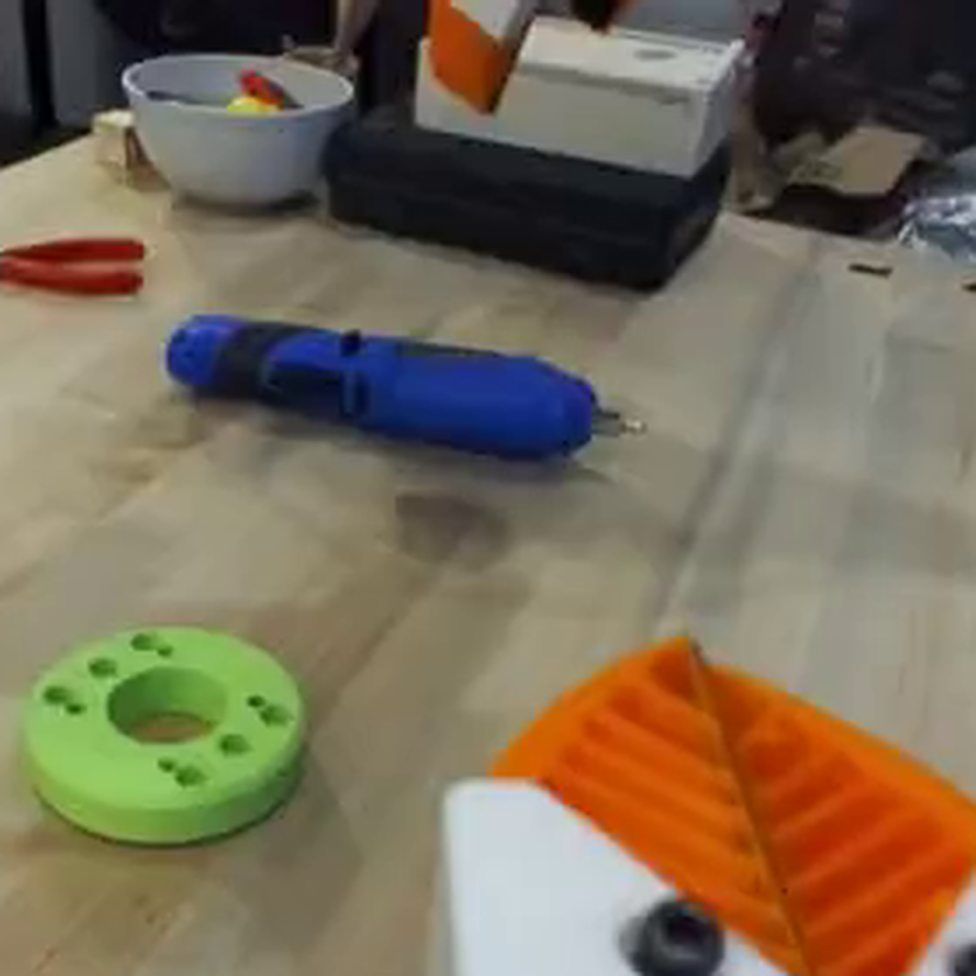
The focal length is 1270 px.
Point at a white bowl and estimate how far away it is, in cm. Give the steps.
Position in the image: (239, 124)
Edges: (134, 122), (330, 138)
Apparent span = √((330 - 134)² + (138 - 122)²) = 197 px
True span ≈ 12.2 cm
Distance = focal length × true span / apparent span = 1270 × 12.2 / 197 = 78.6 cm
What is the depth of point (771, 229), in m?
0.892
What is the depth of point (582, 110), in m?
0.777
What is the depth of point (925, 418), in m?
0.663
